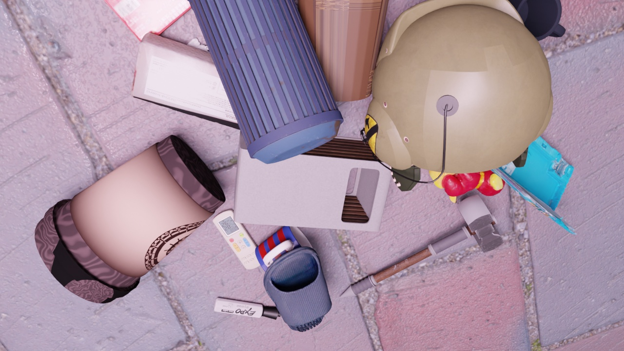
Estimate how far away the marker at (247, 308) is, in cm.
84.4
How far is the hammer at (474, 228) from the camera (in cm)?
83.3
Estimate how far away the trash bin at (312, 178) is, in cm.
71.0
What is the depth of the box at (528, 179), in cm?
74.2
